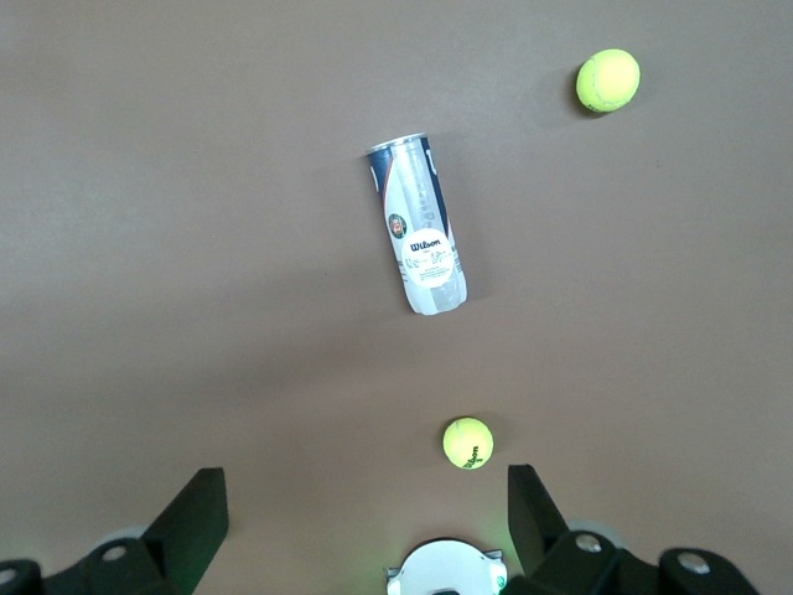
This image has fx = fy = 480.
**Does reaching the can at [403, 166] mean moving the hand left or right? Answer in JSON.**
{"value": "right"}

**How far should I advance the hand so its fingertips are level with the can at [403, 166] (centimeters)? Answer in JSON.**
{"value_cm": 39.4}

